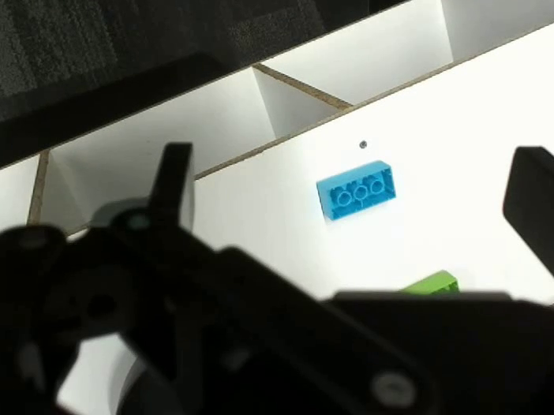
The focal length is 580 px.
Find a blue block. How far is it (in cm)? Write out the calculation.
Location: (357, 188)
Endpoints: (320, 203), (391, 177)
Size in pixels = √((391 − 320)² + (203 − 177)²) = 76 px
True size ≈ 7.1 cm
Depth = focal length × true size / size in pixels = 580 × 7.1 / 76 = 54.2 cm
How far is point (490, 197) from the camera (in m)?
0.57
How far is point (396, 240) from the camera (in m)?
0.56
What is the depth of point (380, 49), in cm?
83.6
